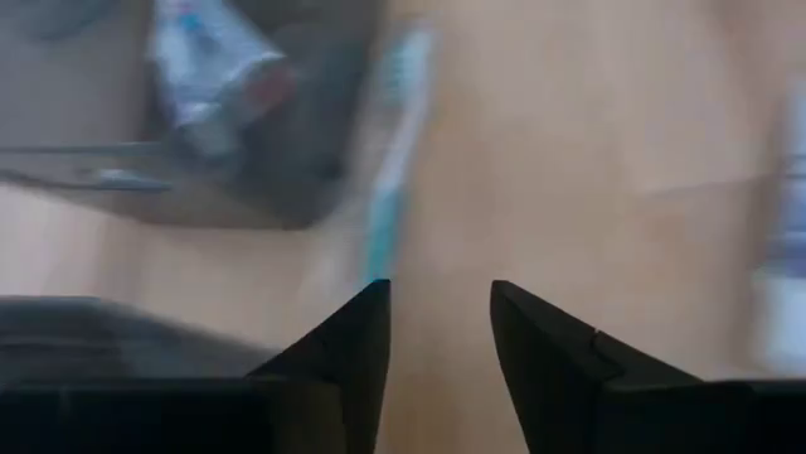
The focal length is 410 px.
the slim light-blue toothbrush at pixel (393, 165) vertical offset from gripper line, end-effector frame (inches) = up 0.9
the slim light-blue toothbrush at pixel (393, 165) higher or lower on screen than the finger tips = higher
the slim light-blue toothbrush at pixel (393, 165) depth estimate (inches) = 6.5
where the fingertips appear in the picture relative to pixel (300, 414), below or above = above
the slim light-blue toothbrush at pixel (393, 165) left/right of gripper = left
